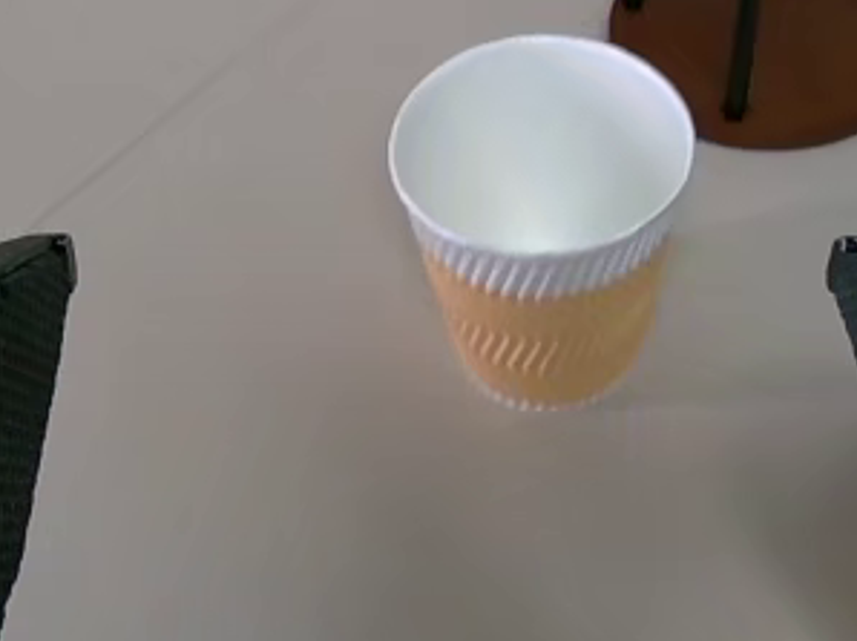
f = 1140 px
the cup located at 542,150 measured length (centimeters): 10
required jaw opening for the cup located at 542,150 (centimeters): 7
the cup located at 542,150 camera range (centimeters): 31
